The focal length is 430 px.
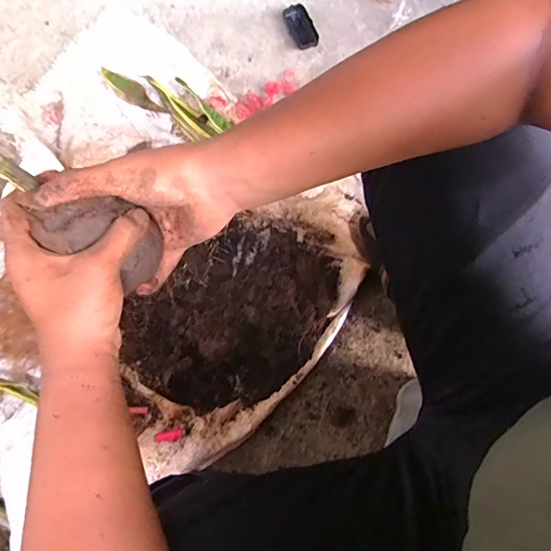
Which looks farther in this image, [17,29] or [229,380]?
[17,29]

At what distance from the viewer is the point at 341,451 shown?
0.757 metres

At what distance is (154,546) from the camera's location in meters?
0.272

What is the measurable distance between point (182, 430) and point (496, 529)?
0.553m

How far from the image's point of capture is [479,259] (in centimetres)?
40.9

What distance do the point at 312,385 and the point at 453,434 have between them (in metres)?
0.338

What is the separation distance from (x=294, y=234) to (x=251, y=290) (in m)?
0.145

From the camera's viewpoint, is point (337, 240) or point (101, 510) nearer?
point (101, 510)

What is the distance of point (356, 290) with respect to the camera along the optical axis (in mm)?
795

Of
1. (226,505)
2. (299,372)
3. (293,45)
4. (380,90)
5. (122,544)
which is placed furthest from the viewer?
(293,45)

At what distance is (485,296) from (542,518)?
20.3 cm

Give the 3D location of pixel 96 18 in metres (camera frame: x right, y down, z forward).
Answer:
(-0.407, -0.583, 0.979)

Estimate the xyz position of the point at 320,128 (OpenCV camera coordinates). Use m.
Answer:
(0.032, -0.104, 0.304)

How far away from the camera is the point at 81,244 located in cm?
31.6

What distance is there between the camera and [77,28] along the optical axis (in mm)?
978

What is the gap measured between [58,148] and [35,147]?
5.9 cm

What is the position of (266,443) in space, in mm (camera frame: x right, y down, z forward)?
(-16, 302, 777)

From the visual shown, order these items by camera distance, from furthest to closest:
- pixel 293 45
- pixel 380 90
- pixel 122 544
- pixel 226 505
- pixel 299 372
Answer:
pixel 293 45, pixel 299 372, pixel 226 505, pixel 380 90, pixel 122 544

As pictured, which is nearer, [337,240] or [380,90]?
[380,90]

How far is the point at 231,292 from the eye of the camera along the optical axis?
0.818 m

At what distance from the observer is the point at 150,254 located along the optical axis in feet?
1.162

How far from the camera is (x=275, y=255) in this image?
2.690 feet

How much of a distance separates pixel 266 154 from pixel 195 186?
0.057 meters
